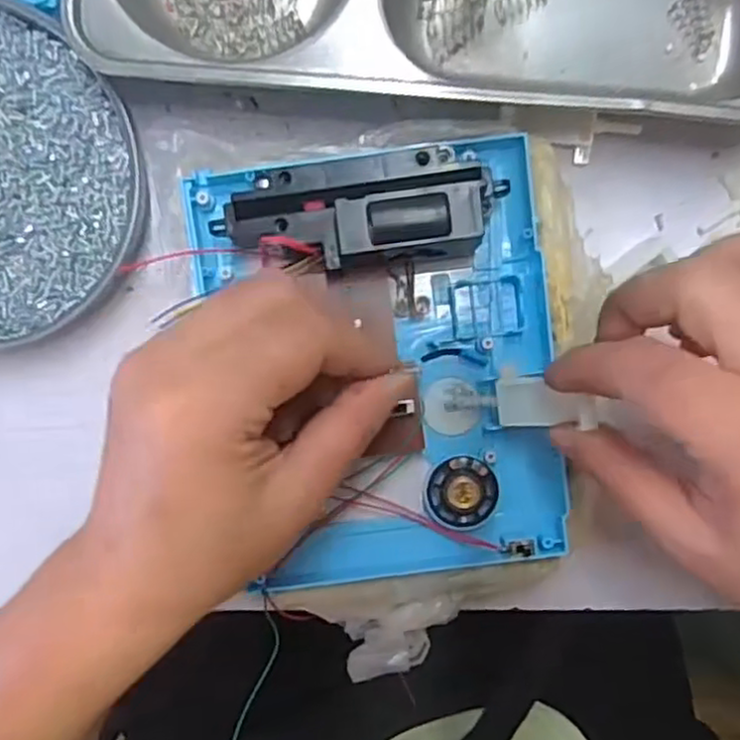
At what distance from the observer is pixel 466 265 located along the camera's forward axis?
0.287 m

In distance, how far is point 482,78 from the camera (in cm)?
31.2

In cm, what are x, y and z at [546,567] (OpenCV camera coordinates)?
(7.4, 8.4, 28.1)

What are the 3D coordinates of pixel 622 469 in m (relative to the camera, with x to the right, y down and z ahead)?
(0.084, 0.035, 0.228)

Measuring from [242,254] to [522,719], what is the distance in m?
0.272

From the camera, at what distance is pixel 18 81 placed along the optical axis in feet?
1.001

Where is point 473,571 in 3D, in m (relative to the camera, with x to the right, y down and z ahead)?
(0.044, 0.086, 0.281)

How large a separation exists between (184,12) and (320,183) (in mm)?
106

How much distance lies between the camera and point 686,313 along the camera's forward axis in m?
0.207

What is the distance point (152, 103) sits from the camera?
0.317 m

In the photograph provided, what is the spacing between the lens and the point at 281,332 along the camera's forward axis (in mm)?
210

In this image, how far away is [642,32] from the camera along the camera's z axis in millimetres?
313

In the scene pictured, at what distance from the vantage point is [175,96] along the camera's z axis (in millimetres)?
322

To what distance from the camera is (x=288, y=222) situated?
264 mm

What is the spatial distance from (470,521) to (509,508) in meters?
0.017
